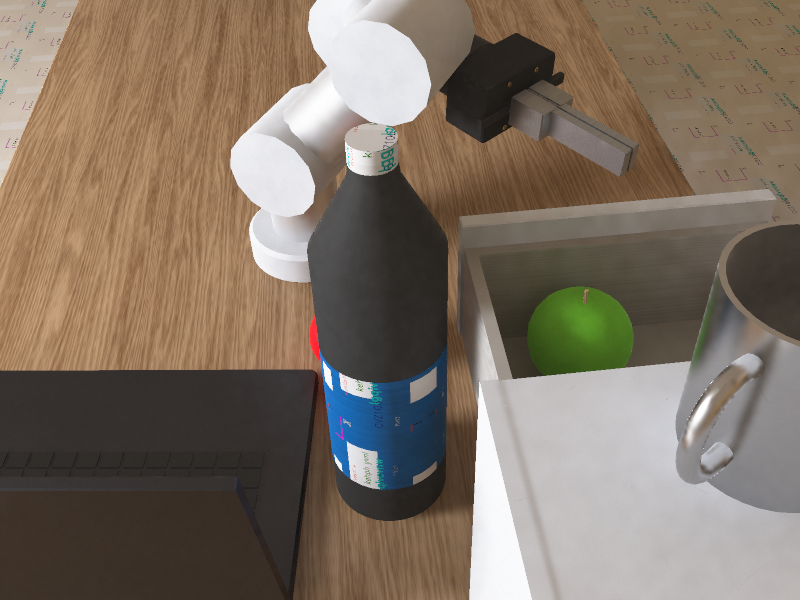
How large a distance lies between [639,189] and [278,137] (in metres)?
0.43

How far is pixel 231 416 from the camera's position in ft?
2.43

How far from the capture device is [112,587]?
577 millimetres

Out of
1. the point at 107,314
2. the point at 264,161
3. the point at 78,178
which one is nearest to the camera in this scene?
the point at 264,161

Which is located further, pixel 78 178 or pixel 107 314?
pixel 78 178

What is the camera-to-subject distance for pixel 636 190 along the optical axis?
0.98m

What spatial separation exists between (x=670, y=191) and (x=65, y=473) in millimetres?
680

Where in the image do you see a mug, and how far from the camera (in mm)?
[759, 359], 349 mm

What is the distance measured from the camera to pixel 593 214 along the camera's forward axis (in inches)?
22.91

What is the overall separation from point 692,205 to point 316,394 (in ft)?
1.15

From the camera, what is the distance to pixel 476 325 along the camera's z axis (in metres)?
0.57

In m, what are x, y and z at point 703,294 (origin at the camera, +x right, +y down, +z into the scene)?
(0.216, -0.004, 0.630)

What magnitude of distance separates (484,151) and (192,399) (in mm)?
482

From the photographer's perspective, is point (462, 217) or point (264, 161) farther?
point (264, 161)

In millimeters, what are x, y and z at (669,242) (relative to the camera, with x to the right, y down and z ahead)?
(181, -39, 594)

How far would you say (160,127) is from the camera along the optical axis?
1112 millimetres

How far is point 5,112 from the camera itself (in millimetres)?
2368

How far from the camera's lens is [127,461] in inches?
27.85
